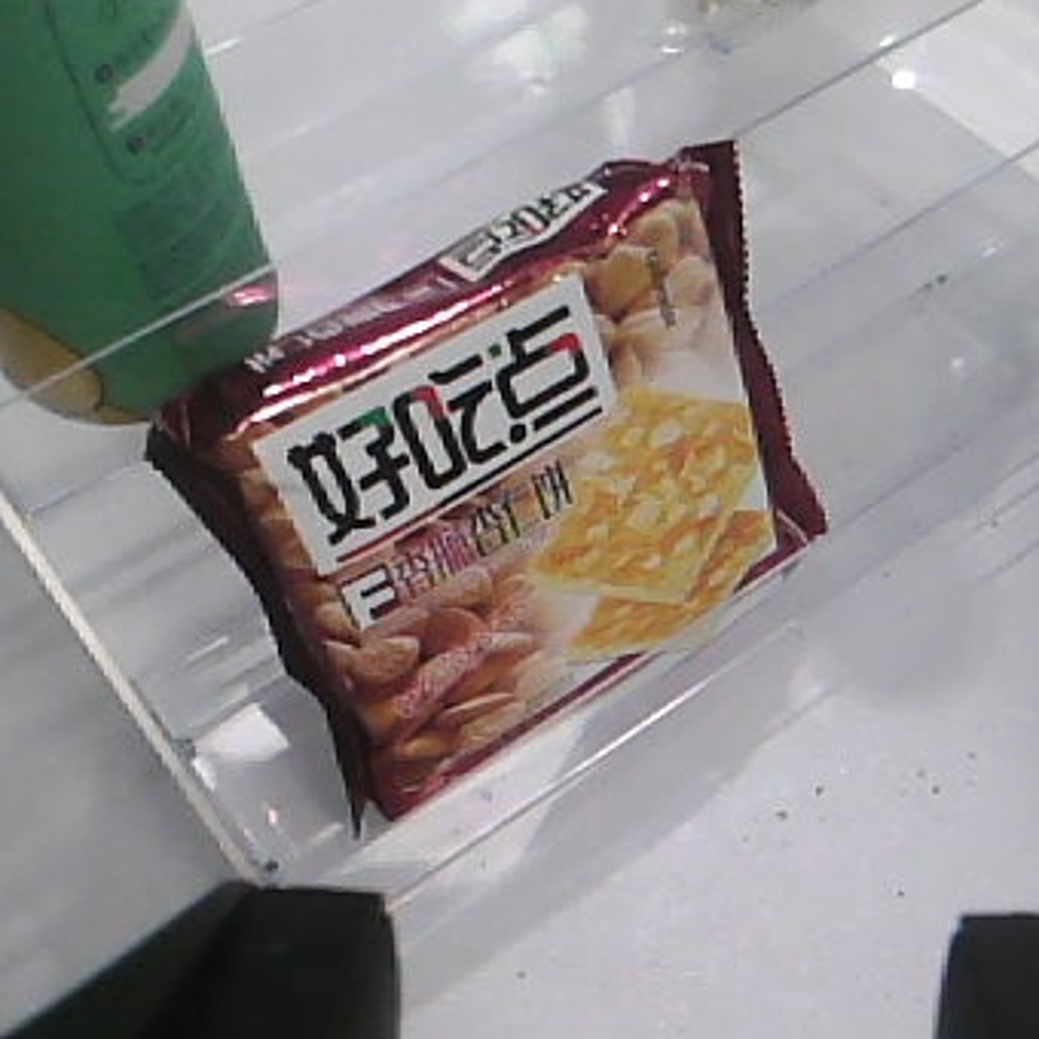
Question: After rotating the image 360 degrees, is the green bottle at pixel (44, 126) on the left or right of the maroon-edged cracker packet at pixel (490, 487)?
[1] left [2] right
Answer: 1

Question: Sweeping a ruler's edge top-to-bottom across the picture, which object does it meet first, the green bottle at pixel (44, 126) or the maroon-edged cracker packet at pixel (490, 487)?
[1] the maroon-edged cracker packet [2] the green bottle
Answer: 2

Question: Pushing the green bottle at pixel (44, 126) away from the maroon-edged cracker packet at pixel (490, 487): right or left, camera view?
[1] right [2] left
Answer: 2

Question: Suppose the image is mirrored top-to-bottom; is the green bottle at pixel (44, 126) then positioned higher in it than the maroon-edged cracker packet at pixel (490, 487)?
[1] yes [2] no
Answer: 2

